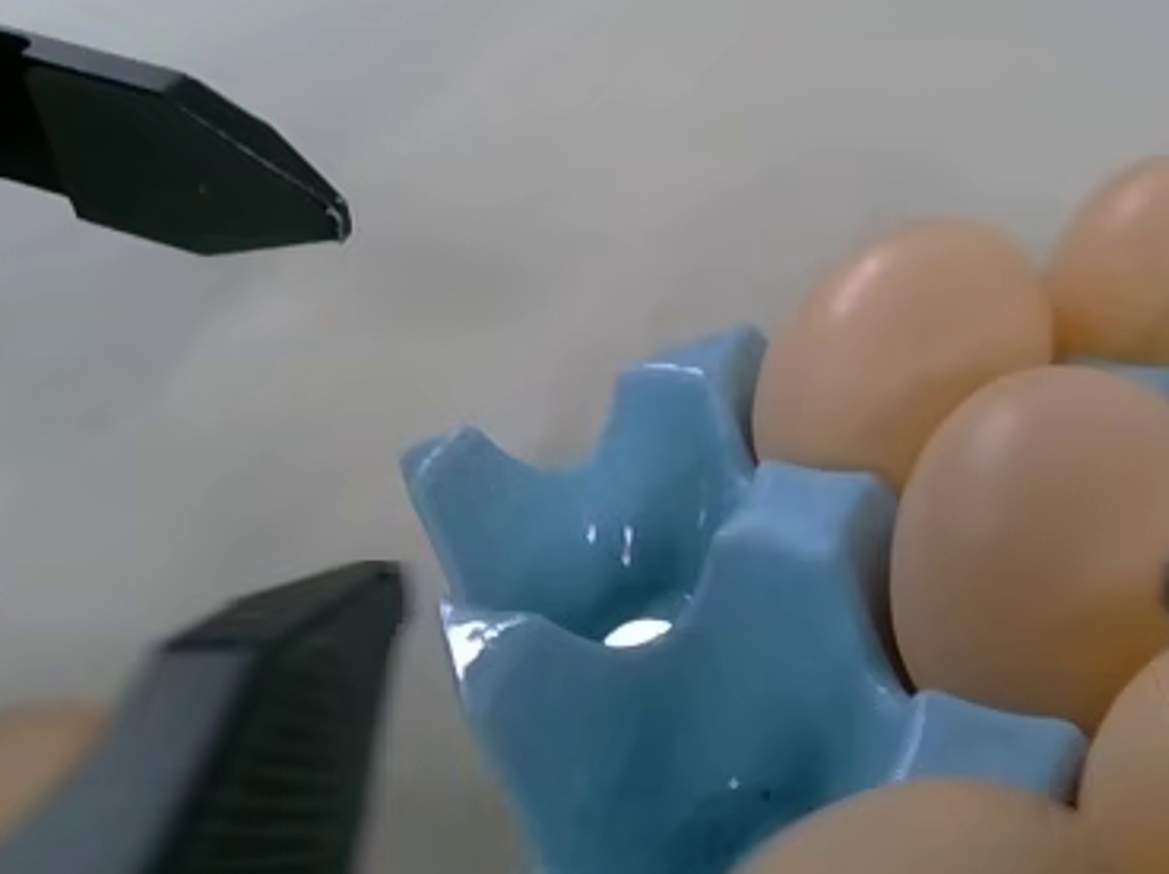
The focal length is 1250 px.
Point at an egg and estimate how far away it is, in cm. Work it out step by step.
Pixel: (939, 311)
Opposite edges: (773, 457), (1017, 250)
Apparent size = √((1017 - 773)² + (457 - 250)²) = 320 px
Real size ≈ 4.9 cm
Depth = focal length · real size / apparent size = 1250 · 4.9 / 320 = 19.1 cm
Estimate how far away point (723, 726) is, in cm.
15.8
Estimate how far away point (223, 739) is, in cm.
6.7
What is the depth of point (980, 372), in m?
0.172
